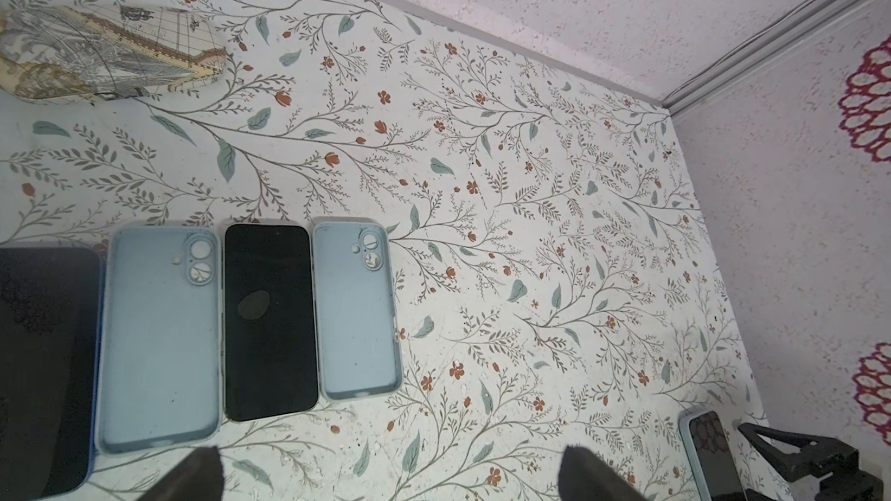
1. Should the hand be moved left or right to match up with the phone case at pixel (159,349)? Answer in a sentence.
The answer is left.
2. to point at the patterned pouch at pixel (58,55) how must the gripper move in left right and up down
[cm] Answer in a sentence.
Slide 23.5 centimeters left and 9.3 centimeters up.
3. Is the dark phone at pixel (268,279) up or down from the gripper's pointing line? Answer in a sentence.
The gripper should go down.
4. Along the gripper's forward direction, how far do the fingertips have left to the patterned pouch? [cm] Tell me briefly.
Approx. 23.9 centimeters.
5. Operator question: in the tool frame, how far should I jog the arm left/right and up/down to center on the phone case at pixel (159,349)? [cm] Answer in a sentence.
Go 16.4 centimeters left and 8.5 centimeters down.
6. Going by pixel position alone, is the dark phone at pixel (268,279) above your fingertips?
Yes.
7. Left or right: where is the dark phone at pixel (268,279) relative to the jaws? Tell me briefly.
Left.
